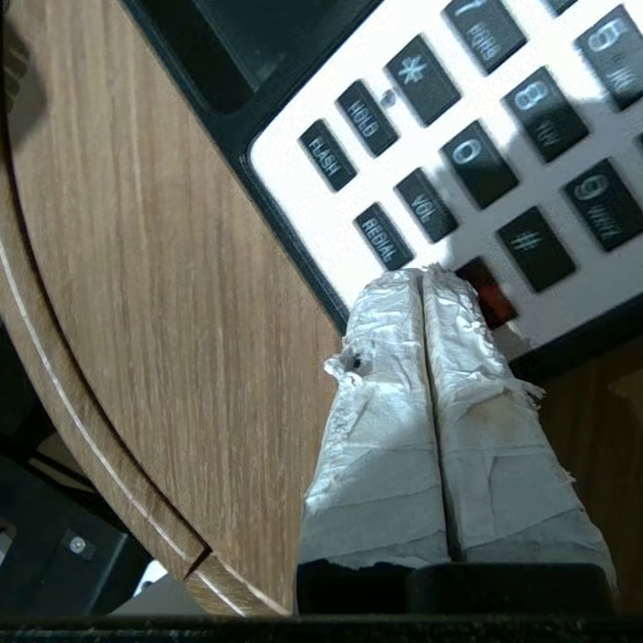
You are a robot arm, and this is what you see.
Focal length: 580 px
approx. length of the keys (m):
0.014
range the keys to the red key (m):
0.024
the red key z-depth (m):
0.116
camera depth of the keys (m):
0.109
